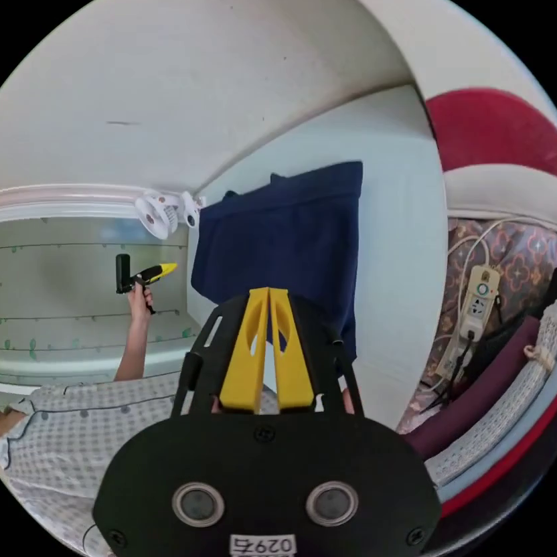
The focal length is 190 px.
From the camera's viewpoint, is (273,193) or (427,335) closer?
(427,335)

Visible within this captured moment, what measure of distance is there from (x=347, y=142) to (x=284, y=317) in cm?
28.9

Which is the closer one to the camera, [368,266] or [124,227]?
[368,266]

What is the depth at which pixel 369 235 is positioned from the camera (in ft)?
0.743

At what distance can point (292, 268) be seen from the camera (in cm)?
28.7

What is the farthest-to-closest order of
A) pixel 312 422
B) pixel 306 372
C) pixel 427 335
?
pixel 427 335, pixel 306 372, pixel 312 422

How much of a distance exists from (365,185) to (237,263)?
0.284m

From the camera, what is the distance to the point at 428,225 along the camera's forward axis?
0.563ft

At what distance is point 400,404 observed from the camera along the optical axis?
17.8 centimetres

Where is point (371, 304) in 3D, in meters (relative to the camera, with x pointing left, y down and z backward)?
(-0.120, 0.032, -0.223)

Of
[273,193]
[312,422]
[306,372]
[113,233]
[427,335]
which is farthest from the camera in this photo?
[113,233]

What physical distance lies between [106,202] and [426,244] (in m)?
0.870

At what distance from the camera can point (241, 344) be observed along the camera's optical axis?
78 mm

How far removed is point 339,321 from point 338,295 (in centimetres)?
3.2

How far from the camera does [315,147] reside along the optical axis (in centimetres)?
28.1

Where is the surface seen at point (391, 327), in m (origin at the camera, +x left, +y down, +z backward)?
(-0.139, 0.058, -0.203)

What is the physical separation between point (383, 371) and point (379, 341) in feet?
0.131

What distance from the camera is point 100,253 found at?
0.526 meters

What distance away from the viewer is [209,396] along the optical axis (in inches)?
2.19

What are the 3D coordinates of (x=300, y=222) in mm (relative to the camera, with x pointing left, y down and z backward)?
(-34, -84, -276)

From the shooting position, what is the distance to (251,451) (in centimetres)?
3.7

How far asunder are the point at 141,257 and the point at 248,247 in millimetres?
577
